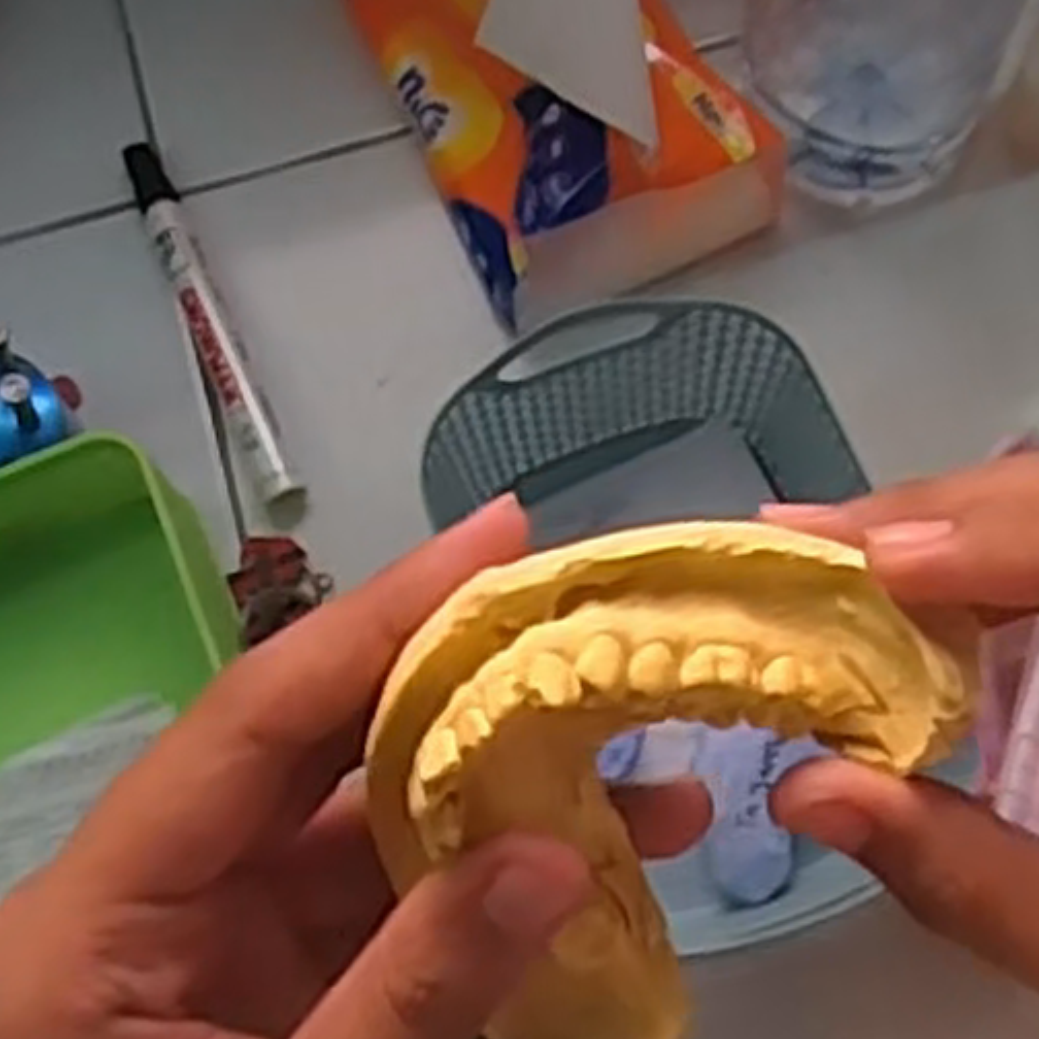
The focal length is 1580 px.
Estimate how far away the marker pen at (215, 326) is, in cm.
53.7
